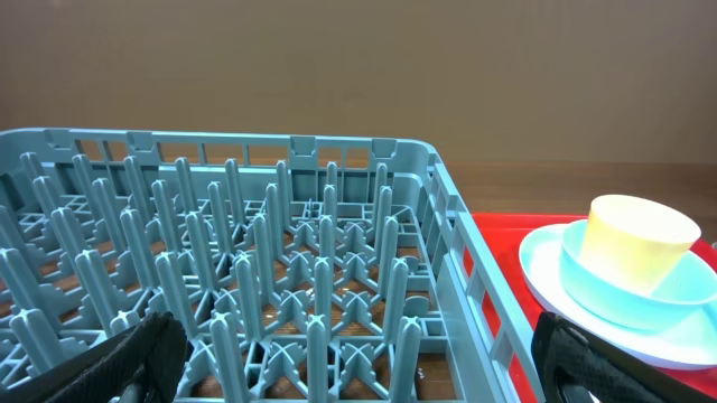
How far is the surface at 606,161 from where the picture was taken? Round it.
65cm
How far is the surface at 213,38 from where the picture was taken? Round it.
52cm
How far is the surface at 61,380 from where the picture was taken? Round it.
6cm
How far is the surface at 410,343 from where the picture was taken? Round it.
20cm
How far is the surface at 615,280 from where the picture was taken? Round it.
31cm
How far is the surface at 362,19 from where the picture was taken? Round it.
51cm
